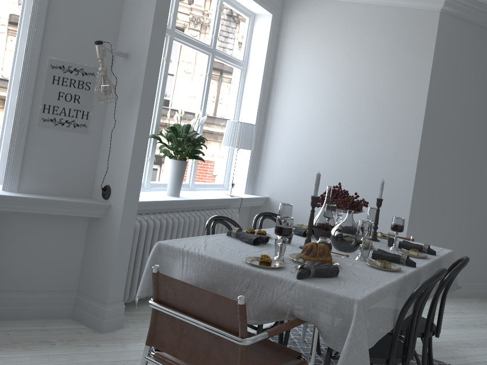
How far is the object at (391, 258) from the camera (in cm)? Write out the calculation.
Edge pixels: (371, 254), (415, 262)
Physical size ≈ 25.6 cm
Size in pixels = √((415 − 371)² + (262 − 254)²) = 45 px
Focal length ≈ 510 px
Depth = focal length × physical size ÷ size in pixels = 510 × 25.6 ÷ 45 = 290.1 cm
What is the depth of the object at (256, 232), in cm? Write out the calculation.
Edge pixels: (244, 232), (269, 234)
Physical size ≈ 14.7 cm
Size in pixels = √((269 − 244)² + (234 − 232)²) = 25 px
Depth = focal length × physical size ÷ size in pixels = 510 × 14.7 ÷ 25 = 299.9 cm
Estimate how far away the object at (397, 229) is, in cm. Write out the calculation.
Edge pixels: (399, 216), (394, 252)
Physical size ≈ 23.4 cm
Size in pixels = √((399 − 394)² + (252 − 216)²) = 36 px
Depth = focal length × physical size ÷ size in pixels = 510 × 23.4 ÷ 36 = 331.5 cm
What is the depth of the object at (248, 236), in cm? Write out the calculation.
Edge pixels: (227, 231), (267, 242)
Physical size ≈ 22.9 cm
Size in pixels = √((267 − 227)² + (242 − 231)²) = 41 px
Depth = focal length × physical size ÷ size in pixels = 510 × 22.9 ÷ 41 = 284.9 cm
